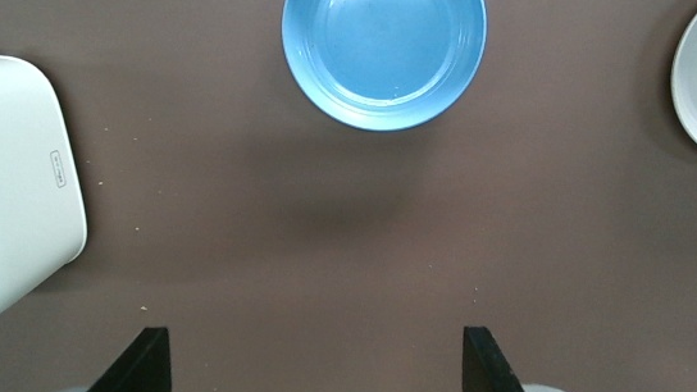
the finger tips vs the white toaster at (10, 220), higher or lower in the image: Lower.
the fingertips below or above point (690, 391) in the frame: Above.
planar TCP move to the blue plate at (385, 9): Right: 44 millimeters, then up: 172 millimeters.
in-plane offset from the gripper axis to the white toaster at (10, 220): Left: 286 millimeters, then down: 24 millimeters.
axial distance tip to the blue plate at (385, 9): 348 millimeters.
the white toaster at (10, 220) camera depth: 429 millimeters.
